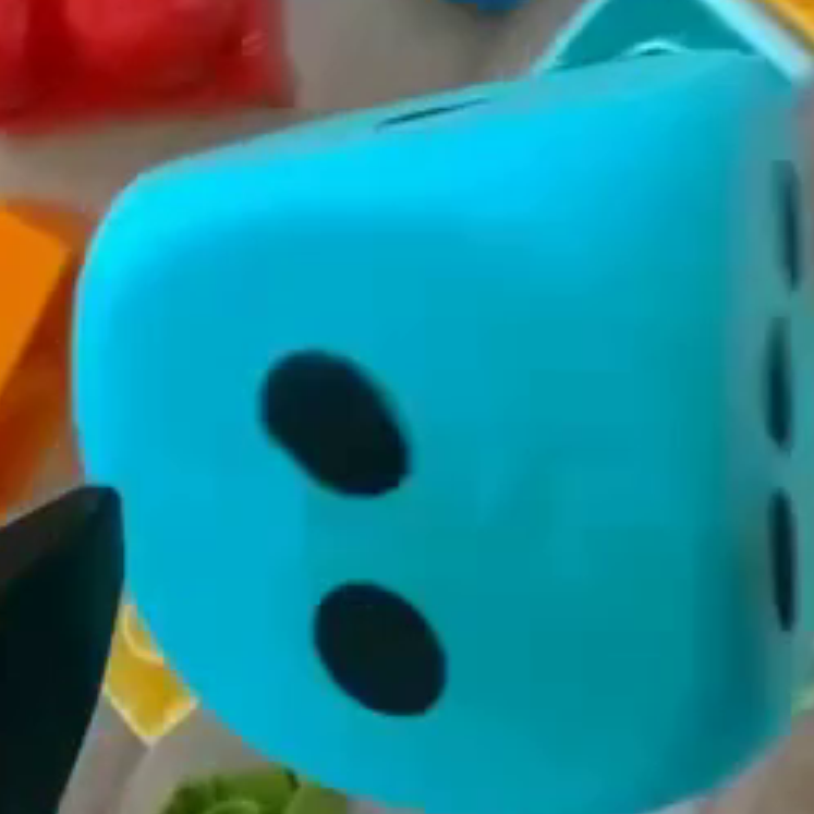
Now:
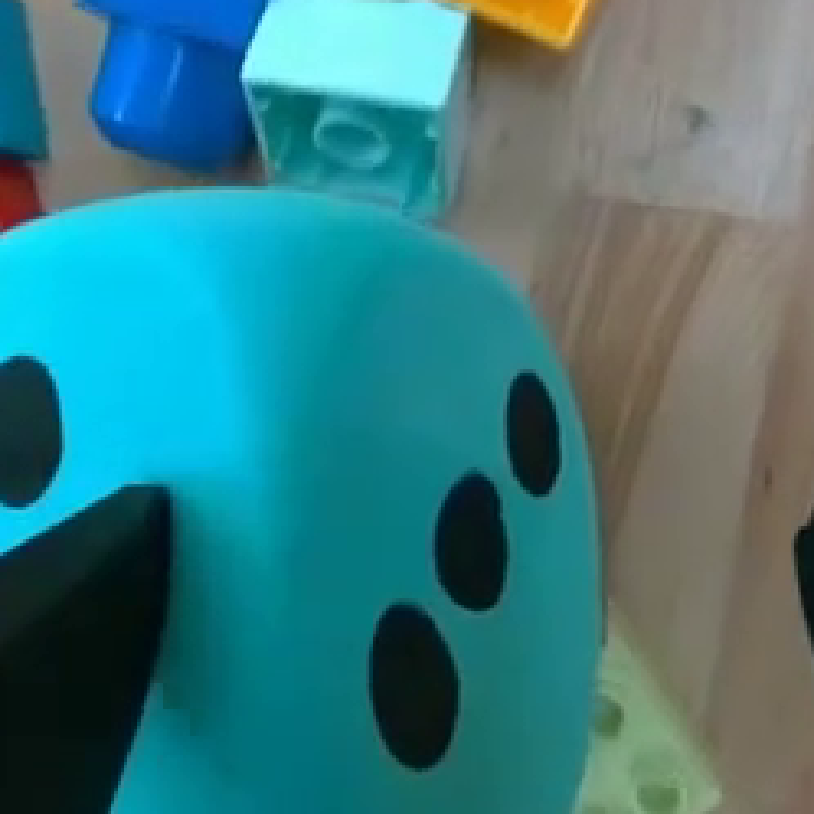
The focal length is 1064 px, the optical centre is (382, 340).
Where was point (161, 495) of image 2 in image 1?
moved
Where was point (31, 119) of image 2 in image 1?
out of view
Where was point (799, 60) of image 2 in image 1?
out of view
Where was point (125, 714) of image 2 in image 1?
on the gripper
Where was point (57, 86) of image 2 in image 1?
out of view
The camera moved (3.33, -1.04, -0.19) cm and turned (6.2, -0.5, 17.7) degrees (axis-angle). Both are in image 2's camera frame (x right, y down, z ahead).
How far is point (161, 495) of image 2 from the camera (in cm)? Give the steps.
Match in image 1: it moved, so can't triangulate
Estimated depth ~ 10.5 cm
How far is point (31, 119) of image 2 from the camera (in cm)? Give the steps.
Match in image 1: out of view, so can't triangulate
Estimated depth ~ 19.8 cm
